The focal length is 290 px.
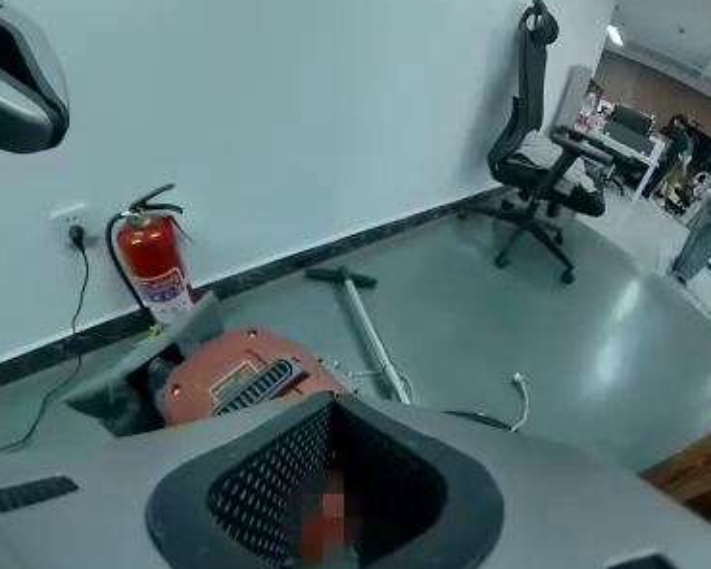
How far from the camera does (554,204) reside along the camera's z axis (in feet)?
4.139

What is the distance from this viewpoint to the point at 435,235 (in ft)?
4.710

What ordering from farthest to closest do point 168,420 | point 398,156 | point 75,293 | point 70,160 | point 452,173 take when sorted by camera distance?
1. point 452,173
2. point 398,156
3. point 75,293
4. point 70,160
5. point 168,420

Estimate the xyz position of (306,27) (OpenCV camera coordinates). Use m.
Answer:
(-0.110, -0.614, 0.535)

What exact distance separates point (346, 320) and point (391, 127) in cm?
68.6

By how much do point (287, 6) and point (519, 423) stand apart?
1.270 m

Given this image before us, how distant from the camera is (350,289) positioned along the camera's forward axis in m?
1.002

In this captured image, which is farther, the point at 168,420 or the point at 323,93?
the point at 323,93

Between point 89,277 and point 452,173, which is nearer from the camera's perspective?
point 89,277

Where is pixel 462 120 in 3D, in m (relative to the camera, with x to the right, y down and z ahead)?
(0.486, -0.717, 1.133)

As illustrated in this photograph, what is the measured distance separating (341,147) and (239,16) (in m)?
0.478

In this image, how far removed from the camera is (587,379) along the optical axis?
0.936 meters

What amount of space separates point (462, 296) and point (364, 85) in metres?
0.859

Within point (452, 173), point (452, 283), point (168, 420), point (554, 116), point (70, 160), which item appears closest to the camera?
point (168, 420)

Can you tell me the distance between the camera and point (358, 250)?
1244mm

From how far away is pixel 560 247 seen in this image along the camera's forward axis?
5.234ft

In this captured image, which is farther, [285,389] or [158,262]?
[158,262]

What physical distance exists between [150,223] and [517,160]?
1362 millimetres

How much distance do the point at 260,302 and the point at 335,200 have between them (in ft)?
1.448

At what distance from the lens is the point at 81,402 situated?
0.945 ft

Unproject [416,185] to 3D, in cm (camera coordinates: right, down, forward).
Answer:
(27.3, -43.4, 122.8)

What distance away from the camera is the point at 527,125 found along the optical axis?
104.0 centimetres

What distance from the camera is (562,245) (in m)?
1.590
